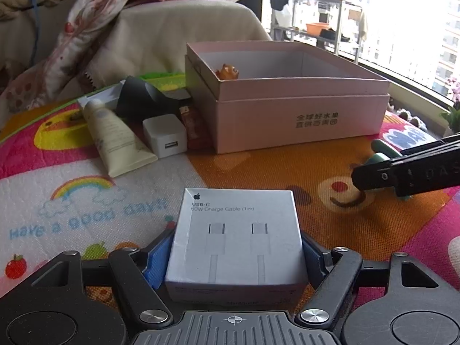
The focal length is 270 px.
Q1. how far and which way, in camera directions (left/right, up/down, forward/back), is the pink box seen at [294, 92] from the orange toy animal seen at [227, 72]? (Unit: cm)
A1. right: 6.1 cm; down: 6.4 cm; back: 12.4 cm

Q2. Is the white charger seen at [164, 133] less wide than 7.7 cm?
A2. yep

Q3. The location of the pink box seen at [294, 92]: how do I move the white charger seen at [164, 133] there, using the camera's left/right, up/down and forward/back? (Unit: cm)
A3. right: 11.5 cm; up: 3.6 cm; back: 0.6 cm

